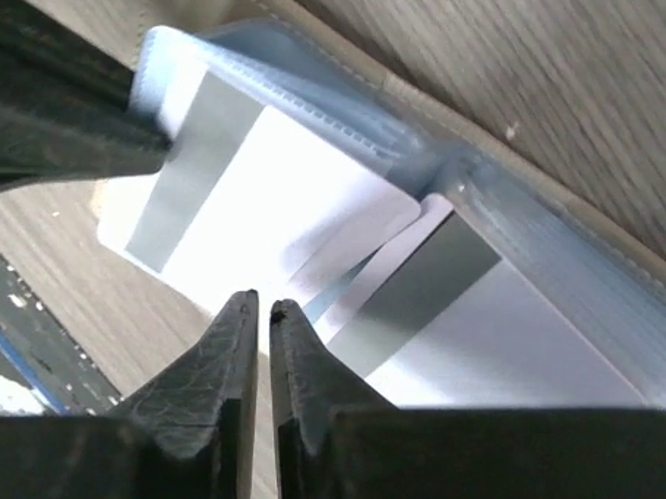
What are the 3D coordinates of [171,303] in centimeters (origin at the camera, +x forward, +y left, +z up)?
(21.4, 5.6, -1.9)

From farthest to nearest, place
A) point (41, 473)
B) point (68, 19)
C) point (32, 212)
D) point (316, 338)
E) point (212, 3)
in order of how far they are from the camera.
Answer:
point (32, 212) → point (68, 19) → point (212, 3) → point (316, 338) → point (41, 473)

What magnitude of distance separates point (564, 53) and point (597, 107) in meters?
0.01

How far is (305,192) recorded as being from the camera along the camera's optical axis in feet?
0.41

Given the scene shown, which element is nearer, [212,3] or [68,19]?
[212,3]

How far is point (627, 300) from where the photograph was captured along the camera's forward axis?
12.3 centimetres

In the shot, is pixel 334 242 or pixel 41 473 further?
pixel 334 242

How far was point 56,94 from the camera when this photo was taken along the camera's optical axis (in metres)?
0.11

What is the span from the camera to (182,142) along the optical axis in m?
0.13

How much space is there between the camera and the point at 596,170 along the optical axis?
12.1cm

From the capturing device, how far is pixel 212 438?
0.07 m

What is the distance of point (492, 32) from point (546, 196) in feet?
0.11

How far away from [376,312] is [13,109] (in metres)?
0.08

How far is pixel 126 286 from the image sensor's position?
0.22m

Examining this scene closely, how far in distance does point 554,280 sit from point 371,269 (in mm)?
34

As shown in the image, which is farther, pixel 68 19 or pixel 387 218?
pixel 68 19

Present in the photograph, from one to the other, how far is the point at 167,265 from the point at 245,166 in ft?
0.18

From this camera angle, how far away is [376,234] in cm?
12.5

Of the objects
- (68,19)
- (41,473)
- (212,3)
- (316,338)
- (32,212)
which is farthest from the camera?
(32,212)

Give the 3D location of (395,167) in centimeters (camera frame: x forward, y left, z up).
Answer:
(11.6, -1.1, 1.5)

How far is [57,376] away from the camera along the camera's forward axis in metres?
0.30

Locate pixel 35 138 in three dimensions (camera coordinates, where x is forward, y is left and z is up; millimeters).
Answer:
(115, 57, 21)

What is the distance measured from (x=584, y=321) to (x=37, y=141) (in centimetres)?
10.8
